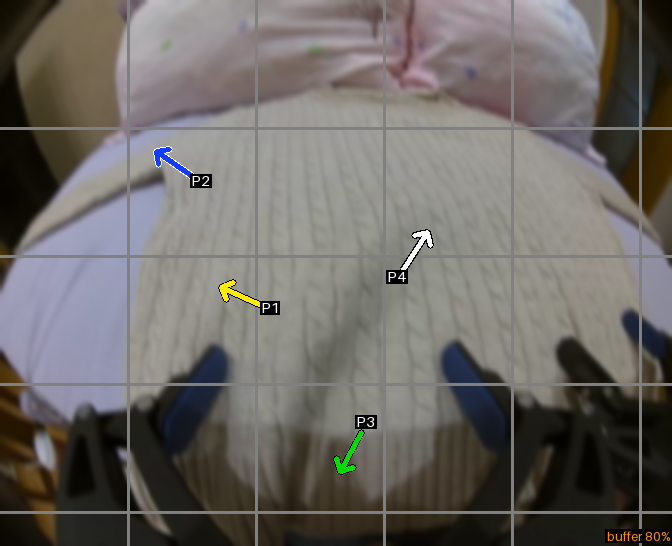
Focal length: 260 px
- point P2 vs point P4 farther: point P2
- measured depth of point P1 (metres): 0.14
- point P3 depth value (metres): 0.09
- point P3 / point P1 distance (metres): 0.12
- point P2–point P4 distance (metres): 0.35
